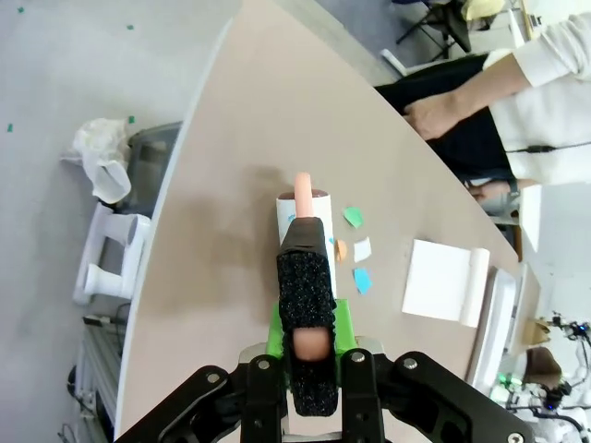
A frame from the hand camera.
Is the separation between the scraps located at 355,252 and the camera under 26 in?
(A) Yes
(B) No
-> (A) Yes
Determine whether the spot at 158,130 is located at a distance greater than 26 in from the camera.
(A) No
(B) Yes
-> (B) Yes
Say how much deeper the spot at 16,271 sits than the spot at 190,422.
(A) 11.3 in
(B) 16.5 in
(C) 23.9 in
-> (C) 23.9 in
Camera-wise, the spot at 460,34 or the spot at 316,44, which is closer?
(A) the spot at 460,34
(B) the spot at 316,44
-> (B) the spot at 316,44
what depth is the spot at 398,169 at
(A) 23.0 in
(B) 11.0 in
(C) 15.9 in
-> (C) 15.9 in
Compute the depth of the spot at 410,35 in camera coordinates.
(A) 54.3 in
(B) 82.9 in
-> (B) 82.9 in
